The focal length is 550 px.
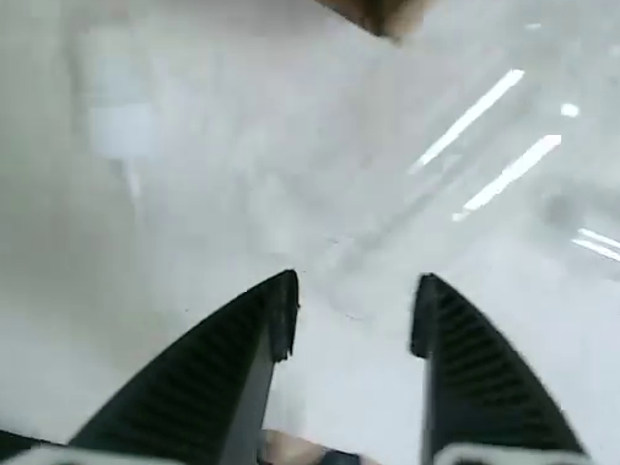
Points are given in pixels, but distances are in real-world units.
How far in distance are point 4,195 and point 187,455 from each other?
15.3 cm

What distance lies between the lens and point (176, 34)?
16.6 cm

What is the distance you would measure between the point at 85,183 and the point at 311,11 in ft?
0.317

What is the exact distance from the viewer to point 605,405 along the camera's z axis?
0.783ft

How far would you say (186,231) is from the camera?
0.204 metres

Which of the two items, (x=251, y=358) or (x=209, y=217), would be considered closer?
(x=251, y=358)

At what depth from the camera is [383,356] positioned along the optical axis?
232 mm

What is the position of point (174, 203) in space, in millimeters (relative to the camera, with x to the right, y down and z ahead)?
(-47, -10, 197)

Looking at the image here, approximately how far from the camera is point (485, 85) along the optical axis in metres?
0.169

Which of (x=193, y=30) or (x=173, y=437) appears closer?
(x=173, y=437)

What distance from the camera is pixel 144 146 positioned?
0.612ft

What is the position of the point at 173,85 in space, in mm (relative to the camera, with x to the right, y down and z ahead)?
(-42, -46, 174)

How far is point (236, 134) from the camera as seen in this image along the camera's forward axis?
182mm

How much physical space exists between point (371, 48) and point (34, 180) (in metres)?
0.122

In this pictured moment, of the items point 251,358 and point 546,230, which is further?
point 546,230

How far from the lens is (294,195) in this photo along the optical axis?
0.634ft

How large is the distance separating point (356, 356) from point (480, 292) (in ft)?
0.194
